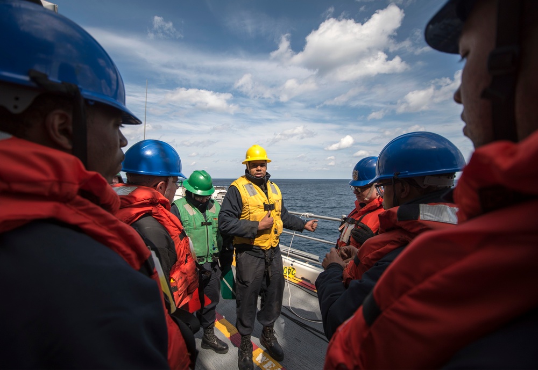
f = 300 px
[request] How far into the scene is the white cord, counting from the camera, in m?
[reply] 3.04
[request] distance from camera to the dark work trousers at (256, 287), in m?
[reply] 2.15
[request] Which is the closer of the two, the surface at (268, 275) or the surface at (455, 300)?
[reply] surface at (455, 300)
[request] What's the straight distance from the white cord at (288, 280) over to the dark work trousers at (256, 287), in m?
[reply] 0.97
